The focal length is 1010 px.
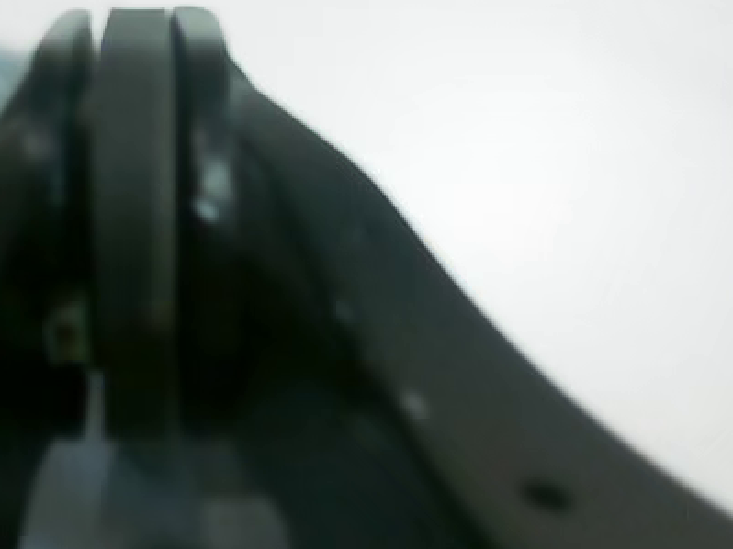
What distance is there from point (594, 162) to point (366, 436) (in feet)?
0.389

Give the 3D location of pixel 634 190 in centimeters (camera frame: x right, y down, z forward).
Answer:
(4.5, -1.5, 18.1)

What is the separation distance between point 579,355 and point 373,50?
0.063 meters

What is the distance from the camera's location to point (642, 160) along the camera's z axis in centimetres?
18.0

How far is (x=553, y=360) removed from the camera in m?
0.183

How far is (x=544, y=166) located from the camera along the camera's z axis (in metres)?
0.179

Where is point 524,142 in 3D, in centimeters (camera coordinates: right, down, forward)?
(2.6, -2.3, 17.8)

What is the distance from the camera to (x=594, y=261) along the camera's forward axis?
0.182 m

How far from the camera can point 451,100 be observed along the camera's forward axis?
0.576 ft

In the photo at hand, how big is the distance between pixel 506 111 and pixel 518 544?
12.8 cm

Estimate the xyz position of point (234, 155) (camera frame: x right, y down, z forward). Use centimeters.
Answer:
(-1.2, -1.1, 9.2)

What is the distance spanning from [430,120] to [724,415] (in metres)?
0.071

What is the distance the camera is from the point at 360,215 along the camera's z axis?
0.284ft

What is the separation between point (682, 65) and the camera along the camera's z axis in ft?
0.586

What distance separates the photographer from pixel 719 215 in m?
0.183

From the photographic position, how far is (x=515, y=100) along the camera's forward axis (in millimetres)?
177
